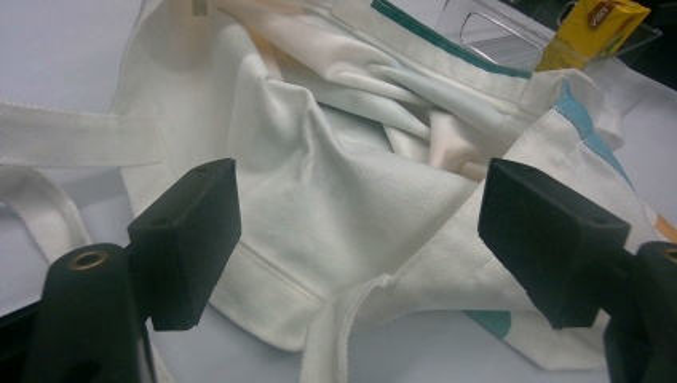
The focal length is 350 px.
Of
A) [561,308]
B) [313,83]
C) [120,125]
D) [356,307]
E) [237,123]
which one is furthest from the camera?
[313,83]

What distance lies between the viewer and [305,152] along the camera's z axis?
0.173 metres

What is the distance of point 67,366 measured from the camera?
48 mm

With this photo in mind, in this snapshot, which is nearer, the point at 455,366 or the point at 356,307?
the point at 356,307

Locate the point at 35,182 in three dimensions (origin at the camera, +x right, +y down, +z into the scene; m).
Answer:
(-0.146, -0.004, 0.166)

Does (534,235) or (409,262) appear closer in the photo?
(534,235)

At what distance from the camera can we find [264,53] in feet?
0.779

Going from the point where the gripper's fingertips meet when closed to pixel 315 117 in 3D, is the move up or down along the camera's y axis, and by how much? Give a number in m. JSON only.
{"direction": "up", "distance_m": 0.032}

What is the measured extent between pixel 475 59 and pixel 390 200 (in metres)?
0.193

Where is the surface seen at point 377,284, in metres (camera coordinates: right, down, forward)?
(0.014, 0.033, 0.124)

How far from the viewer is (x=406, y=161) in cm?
17.1

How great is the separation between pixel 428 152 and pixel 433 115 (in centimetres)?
3.6

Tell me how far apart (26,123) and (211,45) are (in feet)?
0.371

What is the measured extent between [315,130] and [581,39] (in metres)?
0.287

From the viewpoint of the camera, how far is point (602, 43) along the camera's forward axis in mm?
301

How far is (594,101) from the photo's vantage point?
26.3cm

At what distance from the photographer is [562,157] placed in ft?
0.521

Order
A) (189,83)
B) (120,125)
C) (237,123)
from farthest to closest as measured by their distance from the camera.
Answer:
(189,83), (237,123), (120,125)

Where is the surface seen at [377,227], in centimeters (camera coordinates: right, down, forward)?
(1.8, 1.7, 16.3)

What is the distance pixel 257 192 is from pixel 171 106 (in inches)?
3.32

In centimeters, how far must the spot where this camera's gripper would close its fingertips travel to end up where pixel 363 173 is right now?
5.5

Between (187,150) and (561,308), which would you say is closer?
(561,308)

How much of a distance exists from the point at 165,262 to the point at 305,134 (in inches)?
4.38

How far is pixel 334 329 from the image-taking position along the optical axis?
0.353ft

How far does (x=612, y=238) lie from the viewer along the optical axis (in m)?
0.070

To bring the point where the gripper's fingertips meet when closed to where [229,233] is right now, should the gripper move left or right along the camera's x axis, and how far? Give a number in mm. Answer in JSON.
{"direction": "left", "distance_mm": 35}

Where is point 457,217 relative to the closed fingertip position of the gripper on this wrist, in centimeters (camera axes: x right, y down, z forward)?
(4.2, 1.5, 2.8)
